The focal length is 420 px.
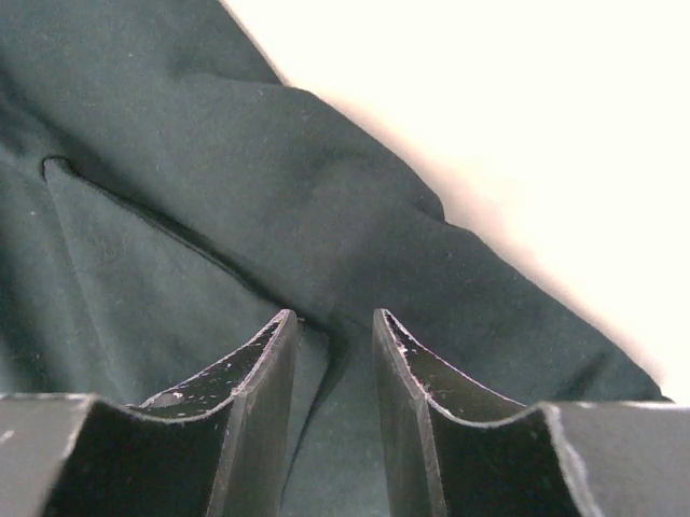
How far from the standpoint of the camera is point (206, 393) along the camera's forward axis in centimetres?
7.7

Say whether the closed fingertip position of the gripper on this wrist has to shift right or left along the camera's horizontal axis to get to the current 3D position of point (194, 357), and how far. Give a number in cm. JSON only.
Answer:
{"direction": "left", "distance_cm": 6.2}

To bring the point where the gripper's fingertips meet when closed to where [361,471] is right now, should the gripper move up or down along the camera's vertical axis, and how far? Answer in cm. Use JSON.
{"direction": "down", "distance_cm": 7.3}

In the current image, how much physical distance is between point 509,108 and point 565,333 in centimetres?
9.1

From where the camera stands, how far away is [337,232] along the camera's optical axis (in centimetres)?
16.7

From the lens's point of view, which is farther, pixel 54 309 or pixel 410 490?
pixel 54 309

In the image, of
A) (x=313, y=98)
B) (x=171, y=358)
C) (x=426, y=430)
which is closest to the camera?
(x=426, y=430)

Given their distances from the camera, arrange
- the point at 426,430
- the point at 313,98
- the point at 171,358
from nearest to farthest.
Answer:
the point at 426,430
the point at 313,98
the point at 171,358

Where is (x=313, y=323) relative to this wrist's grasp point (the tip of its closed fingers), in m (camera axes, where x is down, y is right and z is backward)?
(0.005, -0.009, -0.027)

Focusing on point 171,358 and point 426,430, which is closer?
point 426,430

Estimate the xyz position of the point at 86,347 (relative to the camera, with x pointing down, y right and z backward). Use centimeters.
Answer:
(3.9, -11.8, -19.1)

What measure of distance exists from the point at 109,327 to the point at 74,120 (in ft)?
0.297

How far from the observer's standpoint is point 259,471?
8.0cm

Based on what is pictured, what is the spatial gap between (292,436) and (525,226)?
0.434 ft

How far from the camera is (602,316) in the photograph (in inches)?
6.79

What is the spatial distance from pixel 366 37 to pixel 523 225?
0.321 ft

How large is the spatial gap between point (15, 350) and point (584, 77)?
272 mm

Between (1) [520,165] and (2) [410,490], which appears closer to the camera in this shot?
(2) [410,490]

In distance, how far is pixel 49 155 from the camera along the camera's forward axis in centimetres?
17.4

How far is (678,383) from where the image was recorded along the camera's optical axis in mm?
174

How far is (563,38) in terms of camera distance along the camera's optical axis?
16.0 centimetres

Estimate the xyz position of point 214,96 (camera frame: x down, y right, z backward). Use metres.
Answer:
(-0.066, -0.052, -0.167)

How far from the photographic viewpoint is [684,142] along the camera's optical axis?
0.162 m

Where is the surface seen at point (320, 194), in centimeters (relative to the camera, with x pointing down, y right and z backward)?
(-2.7, -1.0, -16.6)

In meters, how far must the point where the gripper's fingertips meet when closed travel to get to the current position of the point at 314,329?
0.028

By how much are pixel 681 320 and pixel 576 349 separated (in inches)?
1.89

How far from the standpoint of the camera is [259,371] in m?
0.090
